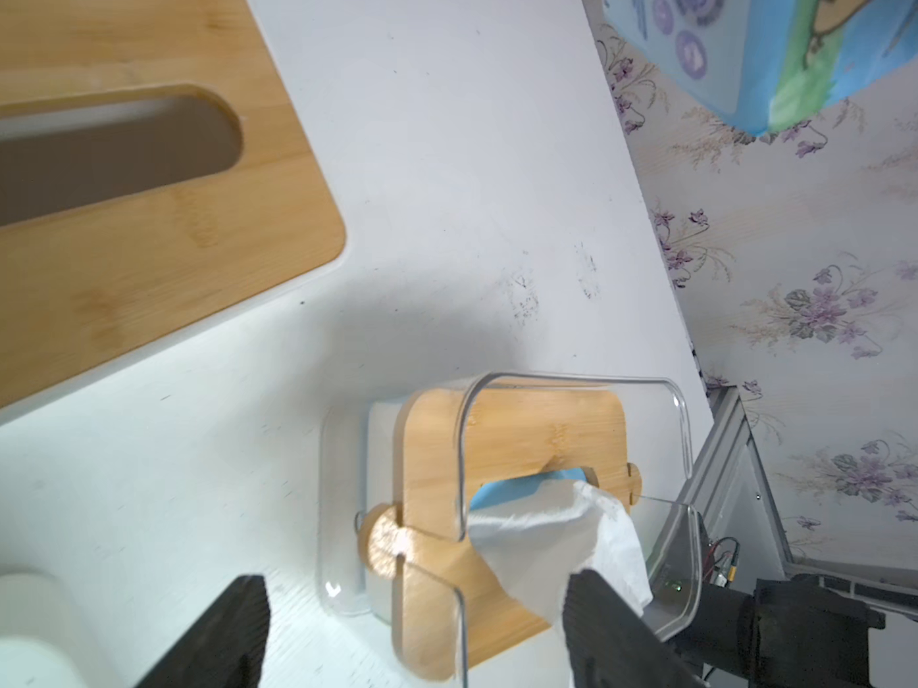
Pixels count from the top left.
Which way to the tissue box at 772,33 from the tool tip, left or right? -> right
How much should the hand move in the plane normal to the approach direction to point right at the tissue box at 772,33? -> right 8.6 cm and up 10.2 cm
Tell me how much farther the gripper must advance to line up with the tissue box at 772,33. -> about 6.6 cm
